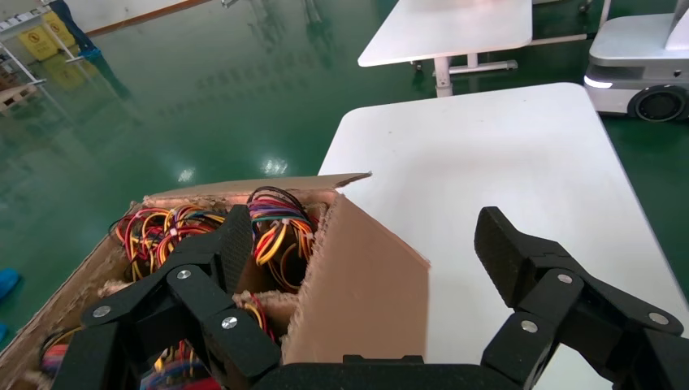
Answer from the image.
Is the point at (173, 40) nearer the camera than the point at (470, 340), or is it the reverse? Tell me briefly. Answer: The point at (470, 340) is nearer the lens.
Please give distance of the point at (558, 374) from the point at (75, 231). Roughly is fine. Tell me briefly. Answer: Around 2.5m, point to point.
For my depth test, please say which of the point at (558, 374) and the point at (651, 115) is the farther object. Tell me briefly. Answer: The farther one is the point at (651, 115).
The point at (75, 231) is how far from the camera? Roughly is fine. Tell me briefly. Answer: Depth: 2.1m.
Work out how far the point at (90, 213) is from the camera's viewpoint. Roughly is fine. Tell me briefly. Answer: That's 2.2m.
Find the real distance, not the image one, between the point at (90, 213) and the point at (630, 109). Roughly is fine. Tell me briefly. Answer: approx 2.9m
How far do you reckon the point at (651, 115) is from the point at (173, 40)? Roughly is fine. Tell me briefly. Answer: Best guess: 4.9m.
